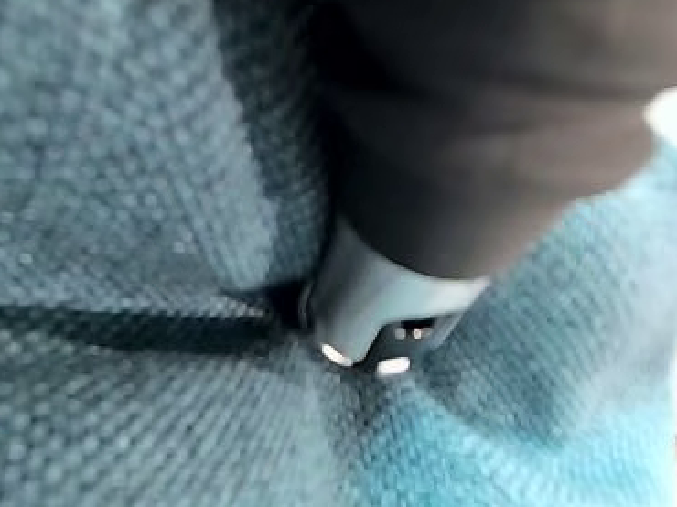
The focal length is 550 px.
[request] Quick one: depth of the point at (x=414, y=112)? I need it in millimetres. Format: JSON
[reply] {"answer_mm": 63}
[request] Does the point at (x=10, y=381) fall at a range of less than 37 millimetres from the camera? Format: JSON
[reply] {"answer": false}
[request] Hey, which is nearer the camera, the point at (x=441, y=423) or the point at (x=606, y=171)? Format: JSON
[reply] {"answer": "point at (x=606, y=171)"}
[request] What's the camera depth reading for the point at (x=425, y=94)? I need it in millimetres. Format: JSON
[reply] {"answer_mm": 62}
[request] Guess how far the point at (x=388, y=191) is from the lens. I need it in millimetres. Format: JSON
[reply] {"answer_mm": 73}
[request] Could you estimate how far the point at (x=247, y=28) is from the camera? I need it in millimetres. Format: JSON
[reply] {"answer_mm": 63}
